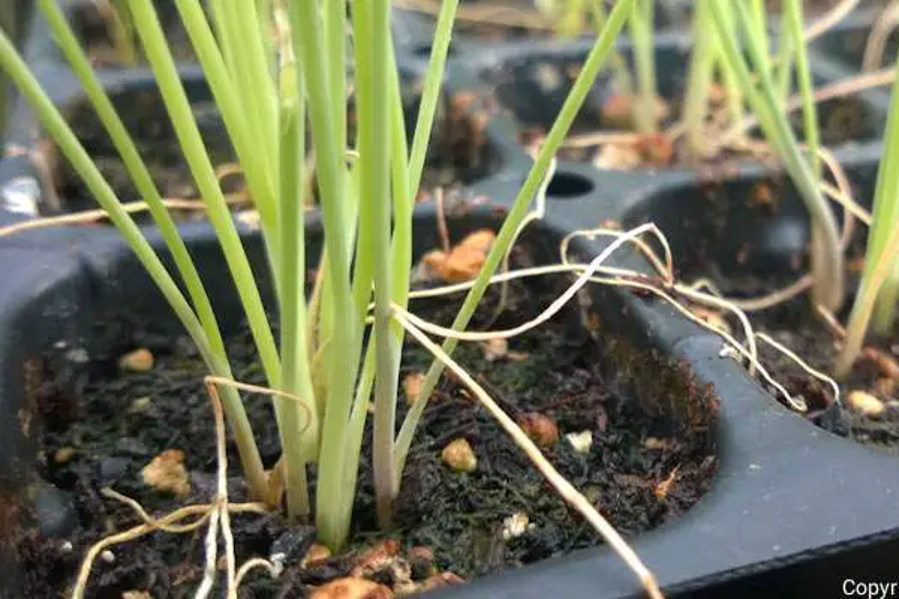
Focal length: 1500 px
[INFO] the green plant stem near 291,286 distance to camera (cm): 7.4
